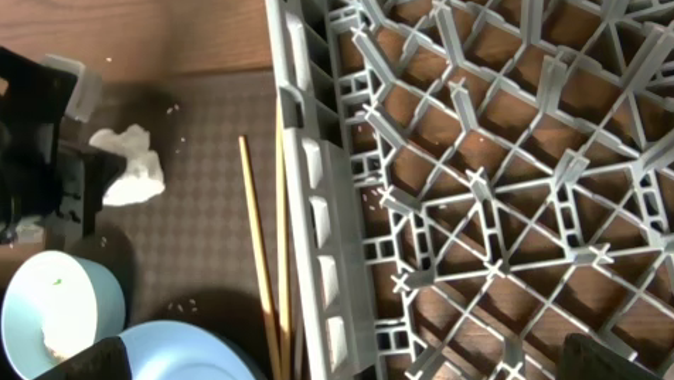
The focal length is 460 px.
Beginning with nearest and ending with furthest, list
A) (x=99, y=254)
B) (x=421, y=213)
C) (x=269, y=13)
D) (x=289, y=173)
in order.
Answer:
(x=289, y=173) < (x=269, y=13) < (x=421, y=213) < (x=99, y=254)

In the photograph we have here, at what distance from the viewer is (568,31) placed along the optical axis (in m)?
0.32

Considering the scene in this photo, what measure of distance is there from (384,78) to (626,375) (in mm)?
301

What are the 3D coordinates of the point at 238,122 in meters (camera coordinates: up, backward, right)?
(0.061, -0.423, -0.089)

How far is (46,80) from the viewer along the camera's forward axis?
0.34m

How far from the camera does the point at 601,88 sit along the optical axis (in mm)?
311

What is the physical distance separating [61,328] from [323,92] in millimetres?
350

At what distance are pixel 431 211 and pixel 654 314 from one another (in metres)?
0.16

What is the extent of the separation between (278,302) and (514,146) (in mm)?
222

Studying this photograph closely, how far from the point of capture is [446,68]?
1.164 ft

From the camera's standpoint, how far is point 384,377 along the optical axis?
33.1cm

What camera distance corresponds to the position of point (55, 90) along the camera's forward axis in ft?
1.10

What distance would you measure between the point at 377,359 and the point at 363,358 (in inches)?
0.90

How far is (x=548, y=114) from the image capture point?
0.32 m

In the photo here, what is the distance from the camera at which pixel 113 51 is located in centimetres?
50.1

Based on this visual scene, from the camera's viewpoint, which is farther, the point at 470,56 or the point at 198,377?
the point at 198,377

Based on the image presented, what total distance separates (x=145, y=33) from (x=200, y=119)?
0.13m

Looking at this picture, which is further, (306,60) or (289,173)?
(306,60)

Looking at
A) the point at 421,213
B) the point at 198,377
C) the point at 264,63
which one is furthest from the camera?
the point at 264,63

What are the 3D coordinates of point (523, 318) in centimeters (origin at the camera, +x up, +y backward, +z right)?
(-8.8, -30.9, 12.8)

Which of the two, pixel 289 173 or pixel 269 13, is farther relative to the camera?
pixel 269 13

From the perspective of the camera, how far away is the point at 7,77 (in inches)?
13.17

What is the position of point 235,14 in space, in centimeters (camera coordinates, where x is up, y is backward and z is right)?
(16.8, -44.9, -9.7)
